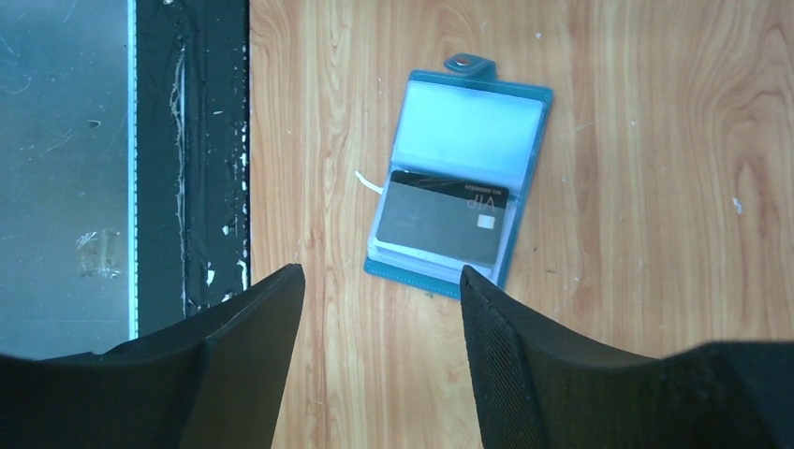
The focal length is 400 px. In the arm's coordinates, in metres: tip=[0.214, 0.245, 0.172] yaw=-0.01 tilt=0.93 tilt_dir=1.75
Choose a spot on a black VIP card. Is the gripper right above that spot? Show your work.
Black VIP card: pixel (442, 219)
Going straight down, the gripper lands at: (432, 258)
Offset right in the image ≈ 0.007 m
Offset up in the image ≈ 0.028 m
Image right, in the arm's axes = (cos(yaw), sin(yaw)) = (cos(-0.01), sin(-0.01)) = (1.000, -0.010)
Image up, in the arm's axes = (-sin(yaw), cos(yaw)) = (0.010, 1.000)
Move = offset right × image right + offset up × image up = 0.007 × (1.000, -0.010) + 0.028 × (0.010, 1.000) = (0.007, 0.028) m
New position = tip + move = (0.214, 0.245) + (0.007, 0.028) = (0.221, 0.273) m
Distance to move = √(0.007² + 0.028²) = 0.029 m
Lined up (within 0.02 m)? 0.029 ≥ 0.02, so no
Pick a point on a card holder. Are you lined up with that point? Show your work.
Card holder: pixel (472, 117)
Going straight down, the gripper lands at: (432, 258)
Offset right in the image ≈ 0.027 m
Offset up in the image ≈ 0.100 m
Image right, in the arm's axes = (cos(yaw), sin(yaw)) = (cos(-0.01), sin(-0.01)) = (1.000, -0.010)
Image up, in the arm's axes = (-sin(yaw), cos(yaw)) = (0.010, 1.000)
Move = offset right × image right + offset up × image up = 0.027 × (1.000, -0.010) + 0.100 × (0.010, 1.000) = (0.028, 0.100) m
New position = tip + move = (0.214, 0.245) + (0.028, 0.100) = (0.242, 0.345) m
Distance to move = √(0.028² + 0.100²) = 0.104 m
Lined up (within 0.02 m)? 0.104 ≥ 0.02, so no
